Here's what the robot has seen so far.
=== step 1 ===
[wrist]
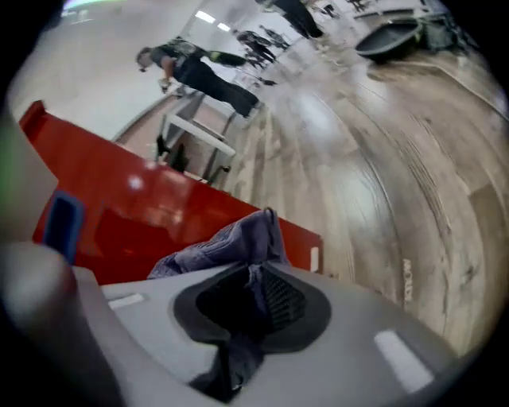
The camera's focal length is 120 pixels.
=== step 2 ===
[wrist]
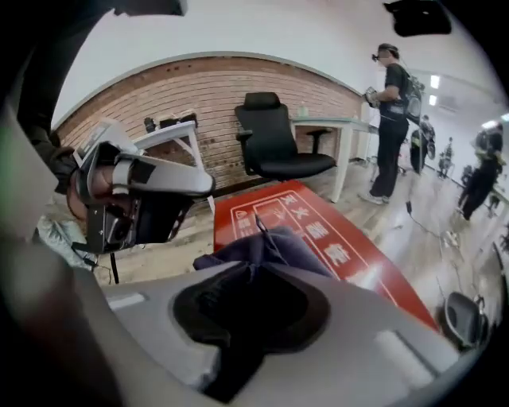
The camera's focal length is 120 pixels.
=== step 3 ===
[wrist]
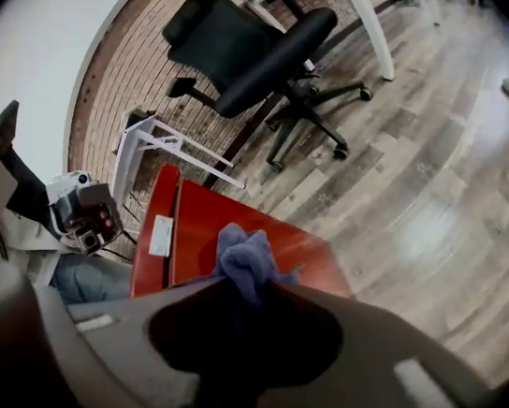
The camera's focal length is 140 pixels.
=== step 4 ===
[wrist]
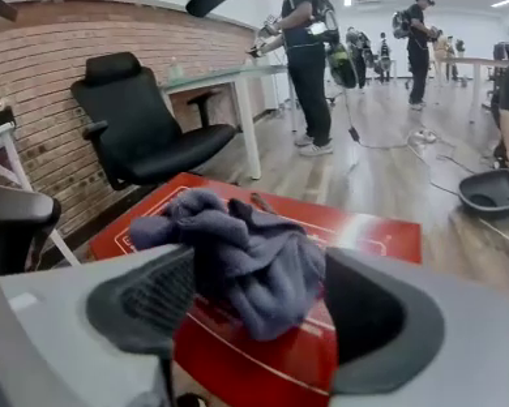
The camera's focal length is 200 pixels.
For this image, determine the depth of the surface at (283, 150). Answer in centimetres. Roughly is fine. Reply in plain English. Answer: The picture puts the surface at (283, 150) at a depth of 173 centimeters.
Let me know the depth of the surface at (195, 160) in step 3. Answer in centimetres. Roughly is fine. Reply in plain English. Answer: From the lens, the surface at (195, 160) in step 3 is about 76 centimeters away.
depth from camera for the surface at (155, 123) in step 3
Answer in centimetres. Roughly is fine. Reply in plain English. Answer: The surface at (155, 123) in step 3 lies at roughly 78 centimeters from the camera.
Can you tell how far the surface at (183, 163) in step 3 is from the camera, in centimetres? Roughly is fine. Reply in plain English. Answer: The distance from the camera to the surface at (183, 163) in step 3 comes out to 118 centimeters.
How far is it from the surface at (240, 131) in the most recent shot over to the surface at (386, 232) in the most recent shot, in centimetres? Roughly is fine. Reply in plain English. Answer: The straight-line distance between the surface at (240, 131) in the most recent shot and the surface at (386, 232) in the most recent shot is 246 centimeters.
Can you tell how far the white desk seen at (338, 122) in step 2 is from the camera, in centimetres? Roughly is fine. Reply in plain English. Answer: In camera coordinates, the white desk seen at (338, 122) in step 2 has a depth of 72 centimeters.
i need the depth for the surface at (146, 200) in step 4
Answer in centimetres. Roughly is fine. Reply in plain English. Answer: By my estimate, the surface at (146, 200) in step 4 is 30 centimeters from the camera.
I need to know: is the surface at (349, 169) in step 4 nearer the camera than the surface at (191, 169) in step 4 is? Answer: No.
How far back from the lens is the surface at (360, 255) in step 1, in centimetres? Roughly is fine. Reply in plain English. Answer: The surface at (360, 255) in step 1 is at a depth of 20 centimeters.
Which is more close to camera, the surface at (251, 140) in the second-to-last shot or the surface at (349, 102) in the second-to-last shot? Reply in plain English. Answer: In the comparison between the surface at (251, 140) in the second-to-last shot and the surface at (349, 102) in the second-to-last shot, the closer to the camera is the surface at (349, 102) in the second-to-last shot.
